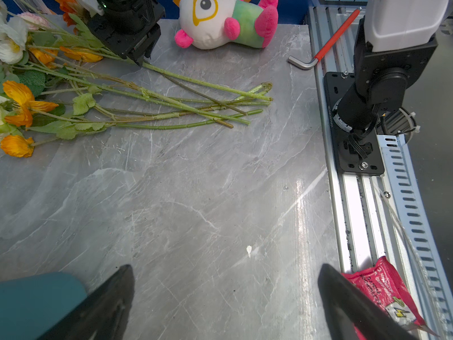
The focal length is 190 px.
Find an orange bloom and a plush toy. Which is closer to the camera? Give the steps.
Orange bloom: at (15, 145), depth ≈ 30.0 cm
Plush toy: at (217, 23), depth ≈ 35.2 cm
Compare the depths: 30.0 < 35.2
Answer: orange bloom
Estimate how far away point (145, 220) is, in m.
0.28
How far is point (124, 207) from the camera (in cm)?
28.7
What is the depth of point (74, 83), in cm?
35.8
